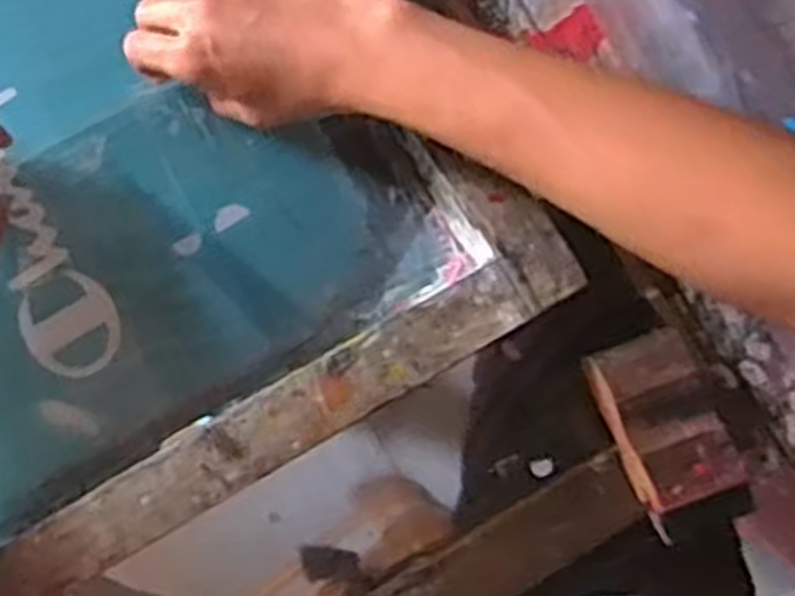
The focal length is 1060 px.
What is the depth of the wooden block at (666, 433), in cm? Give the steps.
Edge pixels: (595, 354), (671, 539)
Real size ≈ 10.4 cm
Apparent size = √((671 − 595)² + (539 − 354)²) = 200 px
Distance = focal length × real size ÷ apparent size = 1060 × 10.4 ÷ 200 = 55.1 cm
